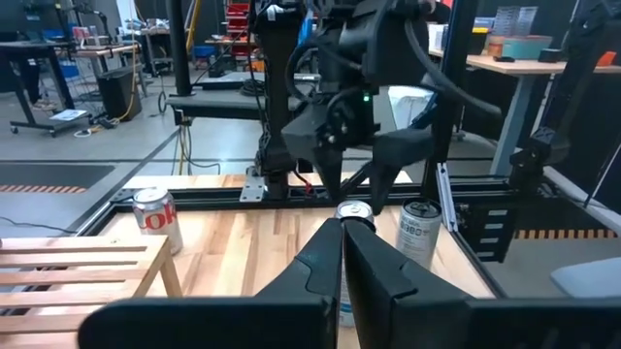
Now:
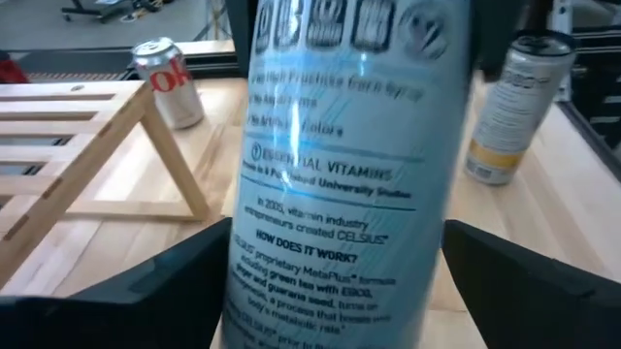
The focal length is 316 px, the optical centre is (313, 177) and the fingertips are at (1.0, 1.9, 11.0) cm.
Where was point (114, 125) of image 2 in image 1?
[149, 272]
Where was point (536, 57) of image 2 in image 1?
[419, 218]
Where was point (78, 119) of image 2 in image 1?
[121, 267]
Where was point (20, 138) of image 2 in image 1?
[78, 283]
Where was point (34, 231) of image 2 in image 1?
out of view
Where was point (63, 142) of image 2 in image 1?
[114, 286]
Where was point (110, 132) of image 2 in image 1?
[147, 277]
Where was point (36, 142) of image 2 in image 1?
[91, 286]
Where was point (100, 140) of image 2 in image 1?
[142, 283]
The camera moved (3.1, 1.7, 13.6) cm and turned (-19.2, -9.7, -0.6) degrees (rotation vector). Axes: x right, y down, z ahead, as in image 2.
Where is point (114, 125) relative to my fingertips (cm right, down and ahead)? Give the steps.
In image 1: (149, 272)
Lens distortion: small
Without the rotation = (149, 272) rotated by (19.2, 9.7, 0.6) degrees = (217, 159)
Shift in x = 217 - 114 = 103 px
Pixels from centre = 217 - 313 = -96 px
Depth = (focal length * move right - pixels from centre * move ahead) / shift = (316 * 3.1 - (-96) * 13.6) / 103 = (979.6 - (-1305.6)) / 103 = 2285.2 / 103 = 22.2 cm
Right of the camera ~ -14.2 cm
Down from the camera ~ -3.7 cm
From the fingertips = (right, down, depth) - fingertips = (-14.2, -3.7, 22.2) - (1.0, 1.9, 11.0) = (-15.2, -5.6, 11.2) cm
Between the fingers? no
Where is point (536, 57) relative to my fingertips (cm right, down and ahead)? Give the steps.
In image 1: (419, 218)
Lens distortion: small
Without the rotation = (419, 218) rotated by (19.2, 9.7, 0.6) degrees = (485, 111)
Shift in y = 111 - 57 = 54 px
Pixels from centre = 111 - 177 = -66 px
Depth = (focal length * move down - pixels from centre * move ahead) / shift = (316 * 1.7 - (-66) * 13.6) / 54 = (537.2 - (-897.6)) / 54 = 1434.8 / 54 = 26.6 cm
Right of the camera ~ 19.0 cm
Down from the camera ~ -10.3 cm
From the fingertips = (right, down, depth) - fingertips = (19.0, -10.3, 26.6) - (1.0, 1.9, 11.0) = (18.0, -12.2, 15.6) cm
Between the fingers? no
